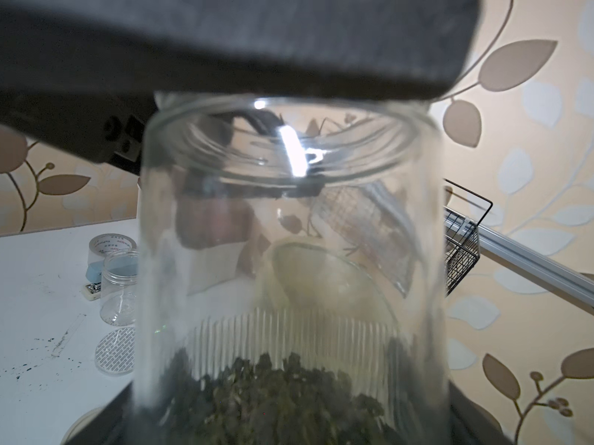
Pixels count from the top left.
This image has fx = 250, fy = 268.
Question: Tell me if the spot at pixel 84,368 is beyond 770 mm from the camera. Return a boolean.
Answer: false

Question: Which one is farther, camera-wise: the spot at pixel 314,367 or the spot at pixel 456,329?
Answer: spot at pixel 456,329

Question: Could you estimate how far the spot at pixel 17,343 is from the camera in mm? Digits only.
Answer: 395

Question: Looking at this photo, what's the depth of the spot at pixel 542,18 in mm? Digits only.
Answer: 414

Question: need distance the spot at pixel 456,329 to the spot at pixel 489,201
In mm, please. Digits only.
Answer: 253

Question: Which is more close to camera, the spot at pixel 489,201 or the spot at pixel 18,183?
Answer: spot at pixel 489,201

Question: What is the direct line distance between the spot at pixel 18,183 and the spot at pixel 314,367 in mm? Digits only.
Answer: 875

